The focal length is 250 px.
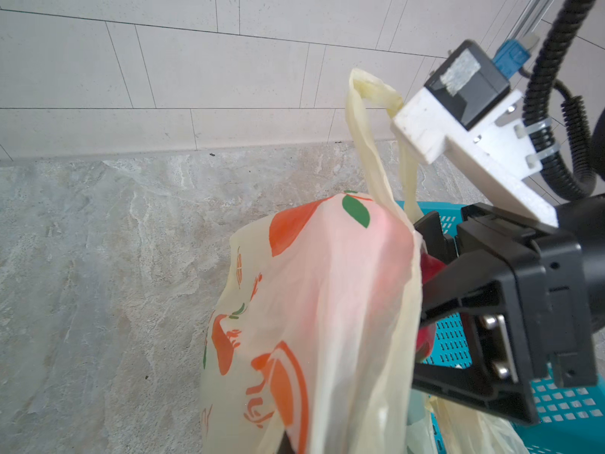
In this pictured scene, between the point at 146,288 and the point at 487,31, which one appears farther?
the point at 487,31

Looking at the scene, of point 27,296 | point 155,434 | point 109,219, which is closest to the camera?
point 155,434

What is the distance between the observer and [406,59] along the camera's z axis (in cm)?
58.3

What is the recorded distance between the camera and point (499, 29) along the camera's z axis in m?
0.598

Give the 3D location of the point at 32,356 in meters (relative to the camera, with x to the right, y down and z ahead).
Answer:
(-0.293, 0.132, 0.284)

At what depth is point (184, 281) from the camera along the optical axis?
0.362m

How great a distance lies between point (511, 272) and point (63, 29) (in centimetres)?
60.4

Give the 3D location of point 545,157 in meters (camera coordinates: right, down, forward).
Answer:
(0.116, -0.031, 0.116)

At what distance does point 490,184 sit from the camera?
0.396 feet

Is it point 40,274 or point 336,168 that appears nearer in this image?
point 40,274

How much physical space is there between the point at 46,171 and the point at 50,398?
33.2 centimetres

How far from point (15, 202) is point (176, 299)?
0.278m

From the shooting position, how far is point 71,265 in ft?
1.142

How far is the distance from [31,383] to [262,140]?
0.503m

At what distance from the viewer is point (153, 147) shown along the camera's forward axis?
541 mm

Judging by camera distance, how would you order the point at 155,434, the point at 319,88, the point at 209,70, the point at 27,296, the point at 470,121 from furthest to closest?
the point at 319,88 → the point at 209,70 → the point at 27,296 → the point at 155,434 → the point at 470,121

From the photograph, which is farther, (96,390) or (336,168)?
(336,168)

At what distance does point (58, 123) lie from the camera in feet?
1.530

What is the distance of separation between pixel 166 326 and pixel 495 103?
0.376 metres

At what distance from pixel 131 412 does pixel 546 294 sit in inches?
14.30

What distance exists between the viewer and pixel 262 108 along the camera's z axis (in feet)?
1.857

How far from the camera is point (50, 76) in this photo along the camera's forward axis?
43.4 cm

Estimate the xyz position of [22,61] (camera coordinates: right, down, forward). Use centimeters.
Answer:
(-42.3, -23.5, 41.2)
